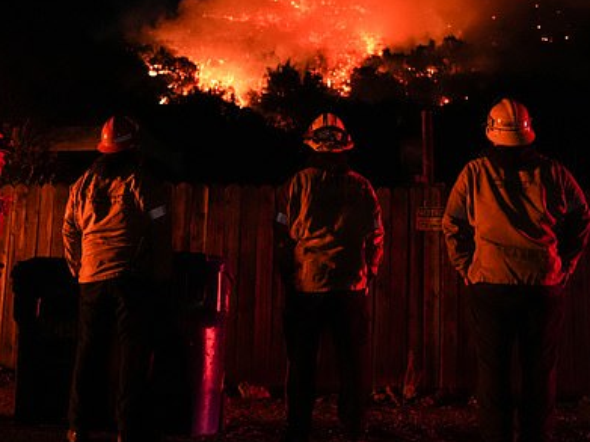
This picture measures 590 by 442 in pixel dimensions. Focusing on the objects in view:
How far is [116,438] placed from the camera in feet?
15.0

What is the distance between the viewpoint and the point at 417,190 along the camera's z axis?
6.85 meters

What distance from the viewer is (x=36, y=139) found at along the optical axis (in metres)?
12.8

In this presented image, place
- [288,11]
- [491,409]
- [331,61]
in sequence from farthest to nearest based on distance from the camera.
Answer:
[288,11]
[331,61]
[491,409]

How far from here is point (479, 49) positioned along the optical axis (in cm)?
4492

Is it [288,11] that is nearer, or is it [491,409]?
[491,409]

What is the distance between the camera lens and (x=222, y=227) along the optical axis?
694cm

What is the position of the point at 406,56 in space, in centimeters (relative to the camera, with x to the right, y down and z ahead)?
(761, -1124, 4950)

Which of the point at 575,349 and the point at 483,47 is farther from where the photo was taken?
the point at 483,47

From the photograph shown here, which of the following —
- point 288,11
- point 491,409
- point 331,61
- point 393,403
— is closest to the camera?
point 491,409

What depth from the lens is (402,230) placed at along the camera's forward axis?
22.4ft

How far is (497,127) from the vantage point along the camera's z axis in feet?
13.8

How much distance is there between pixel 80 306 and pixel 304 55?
180ft

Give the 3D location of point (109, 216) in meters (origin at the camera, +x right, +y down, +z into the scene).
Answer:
(-1.15, -0.03, 4.46)

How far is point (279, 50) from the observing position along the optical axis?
59458 mm

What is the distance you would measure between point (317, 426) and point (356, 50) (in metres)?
53.0

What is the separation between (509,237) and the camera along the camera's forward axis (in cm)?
406

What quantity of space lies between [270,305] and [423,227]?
1.59m

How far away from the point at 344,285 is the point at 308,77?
41457mm

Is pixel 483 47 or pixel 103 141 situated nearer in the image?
pixel 103 141

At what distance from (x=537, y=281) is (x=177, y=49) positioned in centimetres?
5084

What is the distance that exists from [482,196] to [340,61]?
51.1 metres

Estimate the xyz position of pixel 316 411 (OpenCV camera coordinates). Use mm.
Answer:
(176, 1600, 6154)
